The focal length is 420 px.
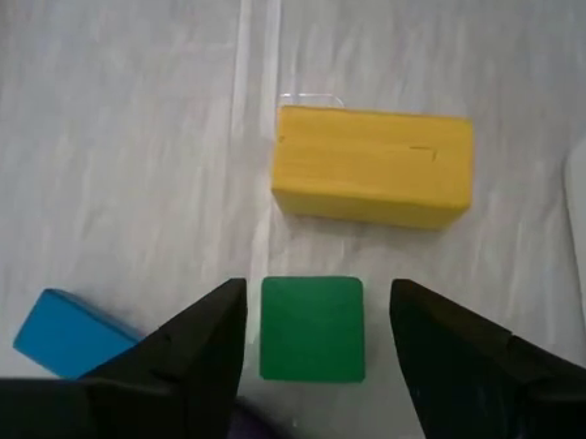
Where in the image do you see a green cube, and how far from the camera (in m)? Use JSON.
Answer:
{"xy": [311, 330], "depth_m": 0.122}

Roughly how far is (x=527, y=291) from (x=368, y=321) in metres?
0.06

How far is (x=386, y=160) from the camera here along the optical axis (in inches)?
5.15

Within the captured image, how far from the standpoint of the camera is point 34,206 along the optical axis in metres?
0.17

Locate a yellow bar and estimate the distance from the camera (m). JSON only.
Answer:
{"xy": [371, 164], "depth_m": 0.131}

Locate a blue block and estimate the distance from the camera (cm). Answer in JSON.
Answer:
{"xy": [71, 335], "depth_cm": 14.1}

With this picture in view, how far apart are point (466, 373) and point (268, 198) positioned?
0.11 m

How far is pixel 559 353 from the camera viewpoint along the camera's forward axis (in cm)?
14.2

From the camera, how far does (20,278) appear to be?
6.49 inches

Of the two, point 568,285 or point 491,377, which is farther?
point 568,285

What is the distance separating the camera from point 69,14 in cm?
19.6

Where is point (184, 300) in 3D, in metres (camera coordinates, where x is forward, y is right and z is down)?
(0.157, -0.041, 0.031)

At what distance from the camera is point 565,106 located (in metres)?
0.16

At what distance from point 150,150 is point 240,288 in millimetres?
99

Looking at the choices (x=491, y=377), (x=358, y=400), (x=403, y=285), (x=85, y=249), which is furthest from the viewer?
(x=85, y=249)

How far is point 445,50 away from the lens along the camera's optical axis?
0.568ft

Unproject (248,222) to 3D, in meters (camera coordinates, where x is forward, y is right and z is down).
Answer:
(0.163, -0.017, 0.001)

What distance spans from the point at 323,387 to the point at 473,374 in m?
0.08

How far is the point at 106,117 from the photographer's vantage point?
18.0 cm

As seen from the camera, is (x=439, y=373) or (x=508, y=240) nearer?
(x=439, y=373)
